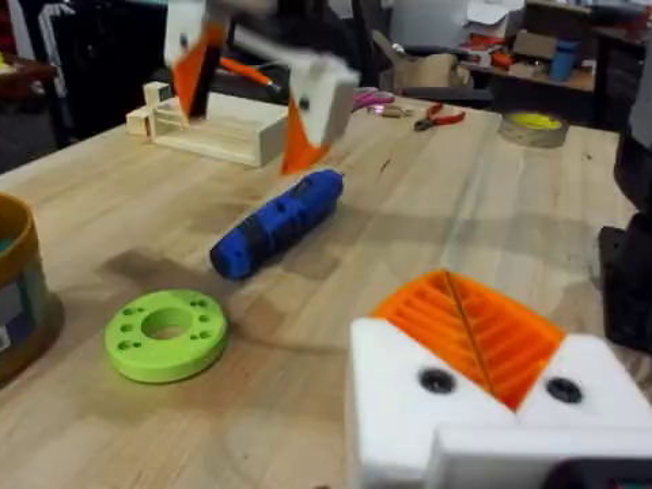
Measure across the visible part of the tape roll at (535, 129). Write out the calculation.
Real size ≈ 9.9 cm
Edges: (502, 121), (564, 137)
Size in pixels = √((564 − 502)² + (137 − 121)²) = 64 px
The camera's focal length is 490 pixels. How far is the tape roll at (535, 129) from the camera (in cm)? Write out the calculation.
Distance from the camera = focal length × real size ÷ size in pixels = 490 × 9.9 ÷ 64 = 75.8 cm
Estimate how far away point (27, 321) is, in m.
0.34
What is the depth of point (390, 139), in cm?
78.6
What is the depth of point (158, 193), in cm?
59.5
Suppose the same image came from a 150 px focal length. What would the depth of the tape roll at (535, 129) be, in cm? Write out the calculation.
Distance from the camera = focal length × real size ÷ size in pixels = 150 × 9.9 ÷ 64 = 23.2 cm
